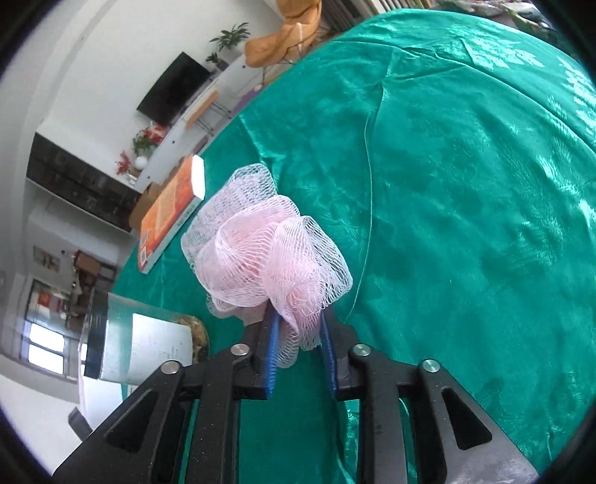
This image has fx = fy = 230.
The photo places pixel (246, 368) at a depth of 7.2 cm.
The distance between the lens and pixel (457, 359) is 7.9 cm.
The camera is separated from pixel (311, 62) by 29.8 cm.
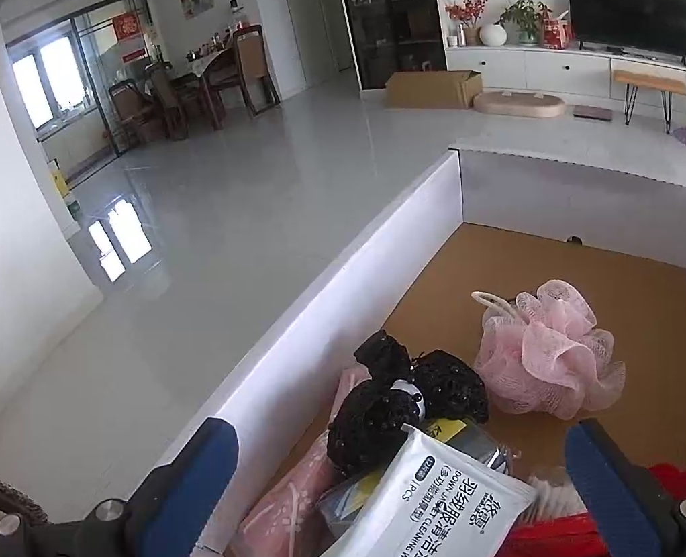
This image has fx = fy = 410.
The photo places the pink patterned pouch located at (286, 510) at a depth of 22.2 cm.
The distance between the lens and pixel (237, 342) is 137.4 cm.
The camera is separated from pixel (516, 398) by 26.0 cm.
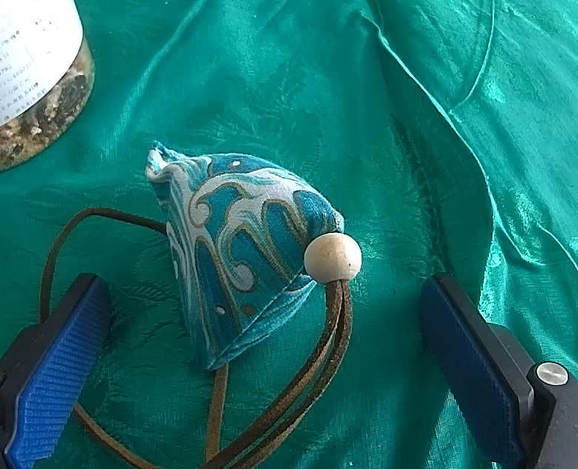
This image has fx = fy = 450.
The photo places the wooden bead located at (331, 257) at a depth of 7.8 cm.
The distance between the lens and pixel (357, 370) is 11.1 cm.
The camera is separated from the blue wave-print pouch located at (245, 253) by 8.7 cm.
